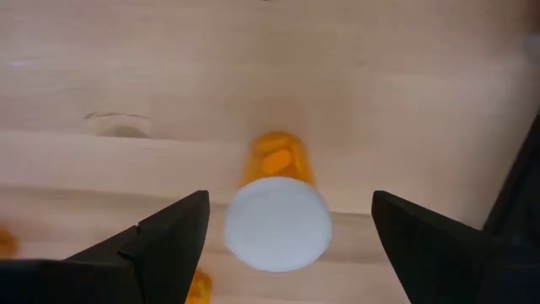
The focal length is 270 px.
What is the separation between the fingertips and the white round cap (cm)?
1.0
